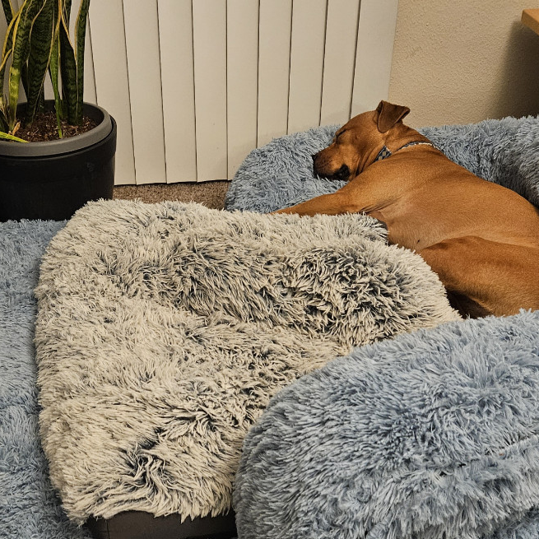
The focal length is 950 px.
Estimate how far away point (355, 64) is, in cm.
218.7
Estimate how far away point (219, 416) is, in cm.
128.5
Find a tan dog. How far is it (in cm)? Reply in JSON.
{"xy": [442, 215], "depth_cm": 158.0}
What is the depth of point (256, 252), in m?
1.468
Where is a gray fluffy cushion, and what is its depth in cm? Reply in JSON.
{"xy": [198, 338], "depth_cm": 143.5}
